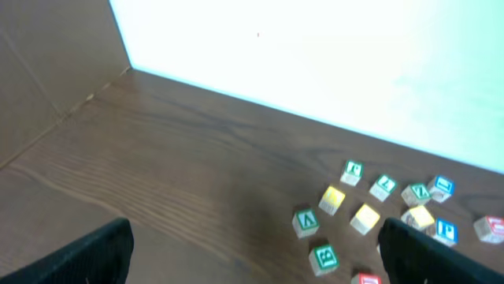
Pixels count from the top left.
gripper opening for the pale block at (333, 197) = 1.2 inches.
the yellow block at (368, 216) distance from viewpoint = 16.1 inches.
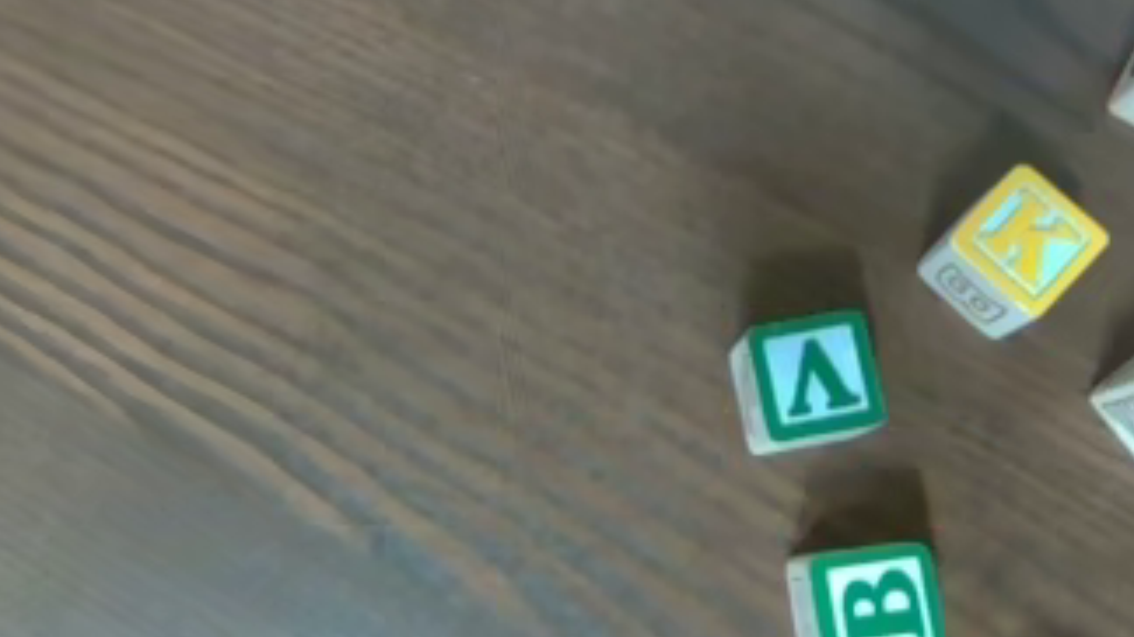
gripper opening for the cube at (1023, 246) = 1.5 inches.
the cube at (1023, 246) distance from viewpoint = 11.4 inches.
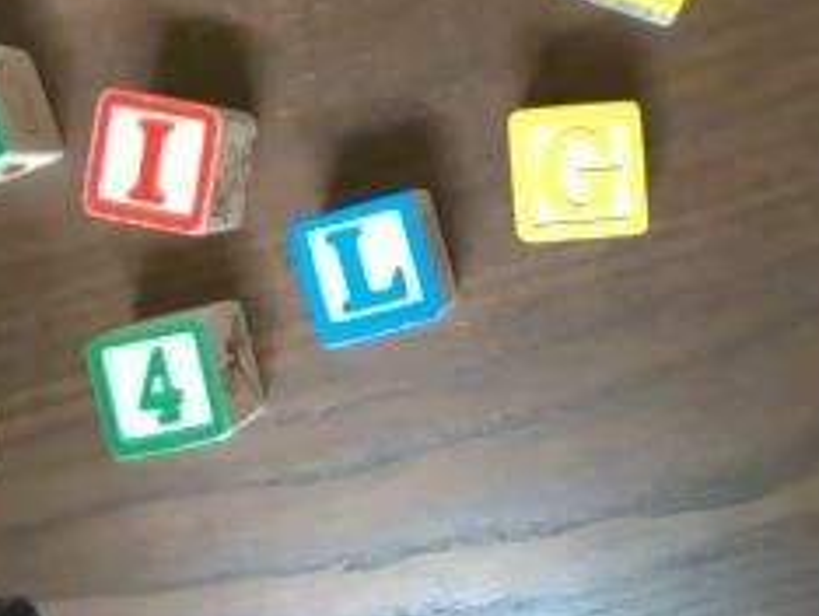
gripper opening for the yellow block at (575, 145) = 1.2 inches.
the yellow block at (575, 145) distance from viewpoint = 10.3 inches.
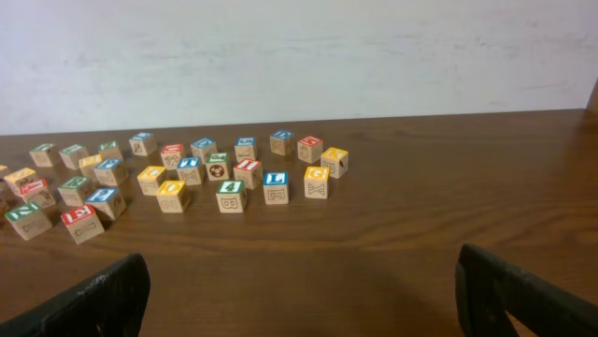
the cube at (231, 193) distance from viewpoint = 14.6 inches.
